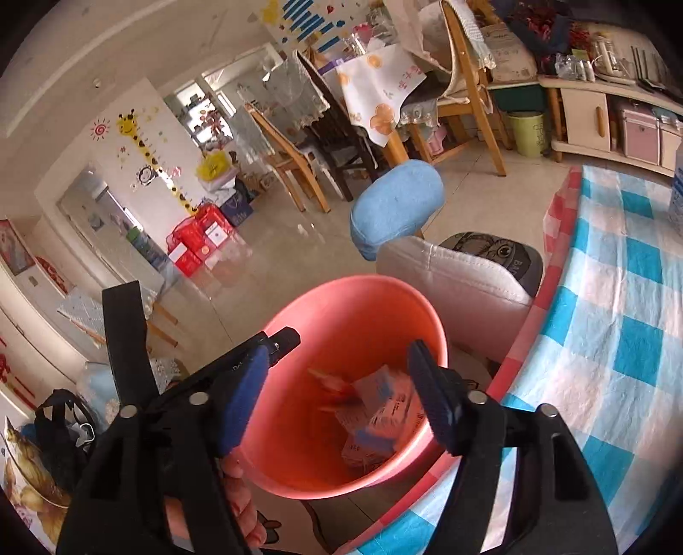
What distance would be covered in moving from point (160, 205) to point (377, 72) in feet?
8.907

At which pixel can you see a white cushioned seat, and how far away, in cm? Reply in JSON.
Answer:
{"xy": [452, 278], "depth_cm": 26.5}

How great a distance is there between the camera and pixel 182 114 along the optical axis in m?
2.781

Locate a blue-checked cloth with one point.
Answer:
(618,341)

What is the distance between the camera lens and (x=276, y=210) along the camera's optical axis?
238.4 cm

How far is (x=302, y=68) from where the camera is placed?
0.844 m

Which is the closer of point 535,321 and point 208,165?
point 535,321

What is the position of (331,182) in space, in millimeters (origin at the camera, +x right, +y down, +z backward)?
(-44, -700, -1828)

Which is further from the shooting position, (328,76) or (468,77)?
(328,76)

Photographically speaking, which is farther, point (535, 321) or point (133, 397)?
point (535, 321)

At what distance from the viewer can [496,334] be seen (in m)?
0.226

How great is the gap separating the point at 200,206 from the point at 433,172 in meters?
2.904

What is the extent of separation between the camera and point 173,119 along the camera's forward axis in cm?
223.6

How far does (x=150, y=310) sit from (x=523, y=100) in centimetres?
264.4

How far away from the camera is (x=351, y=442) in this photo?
31.9 centimetres

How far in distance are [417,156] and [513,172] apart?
0.555 m

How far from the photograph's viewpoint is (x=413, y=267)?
1.024 ft

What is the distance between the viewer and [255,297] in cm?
148.5

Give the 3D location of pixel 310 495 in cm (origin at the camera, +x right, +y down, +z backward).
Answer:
(-1.8, 14.4, -12.9)
